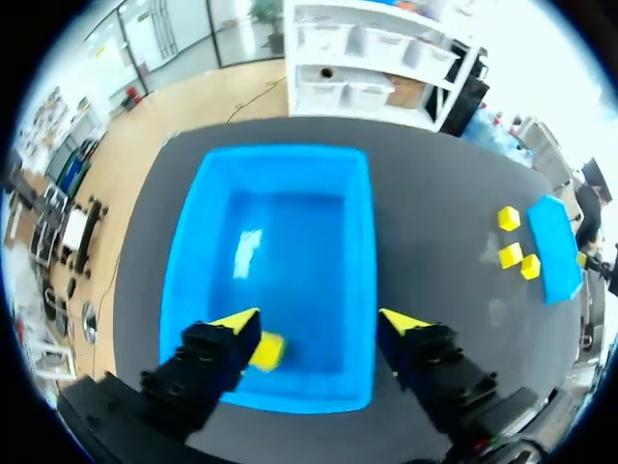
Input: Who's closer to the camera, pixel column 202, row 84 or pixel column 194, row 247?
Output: pixel column 194, row 247
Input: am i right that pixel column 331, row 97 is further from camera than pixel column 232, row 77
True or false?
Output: False
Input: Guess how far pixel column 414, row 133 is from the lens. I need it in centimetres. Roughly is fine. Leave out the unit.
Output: 32
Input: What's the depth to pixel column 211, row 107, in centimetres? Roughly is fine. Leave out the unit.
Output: 146
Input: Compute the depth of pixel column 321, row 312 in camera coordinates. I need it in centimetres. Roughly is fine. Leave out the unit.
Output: 20
